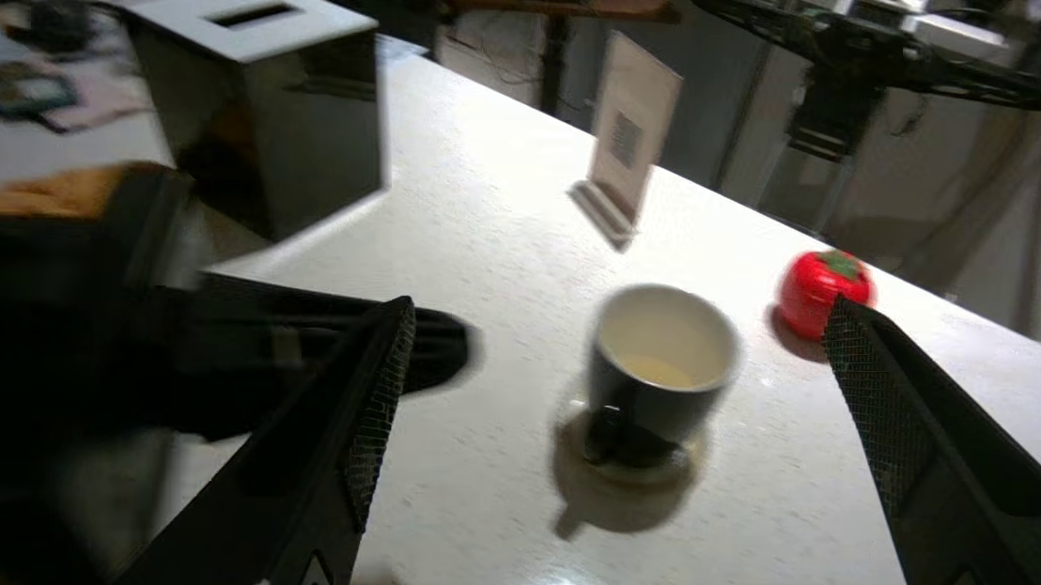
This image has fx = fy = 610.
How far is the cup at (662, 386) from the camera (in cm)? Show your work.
Physical size ≈ 11.3 cm
Endpoints: (656, 464), (671, 288)
Size in pixels = √((671 − 656)² + (464 − 288)²) = 177 px
Distance from the camera = focal length × physical size / size in pixels = 610 × 11.3 / 177 = 38.9 cm
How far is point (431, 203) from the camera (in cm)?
59.2
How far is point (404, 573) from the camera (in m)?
0.337
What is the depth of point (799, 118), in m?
1.349
